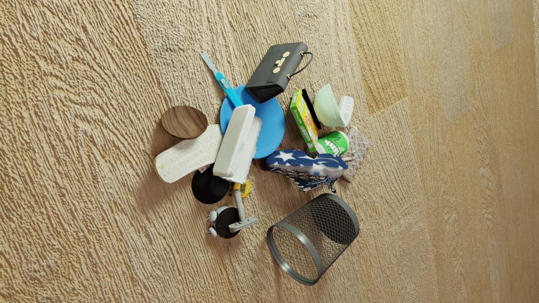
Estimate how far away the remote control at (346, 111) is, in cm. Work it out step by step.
Edge pixels: (349, 96), (342, 126)
Physical span parallel to the image plane ≈ 11.0 cm
Apparent span = √((349 − 342)² + (126 − 96)²) = 31 px
Focal length ≈ 390 px
Distance = focal length × physical span ÷ apparent span = 390 × 11.0 ÷ 31 = 138.4 cm
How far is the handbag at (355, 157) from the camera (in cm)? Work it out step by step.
Edge pixels: (362, 133), (341, 178)
Physical span parallel to the image plane ≈ 18.2 cm
Apparent span = √((362 − 341)² + (178 − 133)²) = 50 px
Distance = focal length × physical span ÷ apparent span = 390 × 18.2 ÷ 50 = 142.0 cm
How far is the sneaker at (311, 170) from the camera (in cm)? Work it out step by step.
Edge pixels: (265, 159), (346, 169)
Physical span parallel to the image plane ≈ 25.9 cm
Apparent span = √((346 − 265)² + (169 − 159)²) = 82 px
Distance = focal length × physical span ÷ apparent span = 390 × 25.9 ÷ 82 = 123.2 cm
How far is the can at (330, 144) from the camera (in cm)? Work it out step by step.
Edge pixels: (314, 144), (349, 144)
Physical span parallel to the image plane ≈ 11.9 cm
Apparent span = 349 − 314 = 35 px
Distance = focal length × physical span ÷ apparent span = 390 × 11.9 ÷ 35 = 132.6 cm
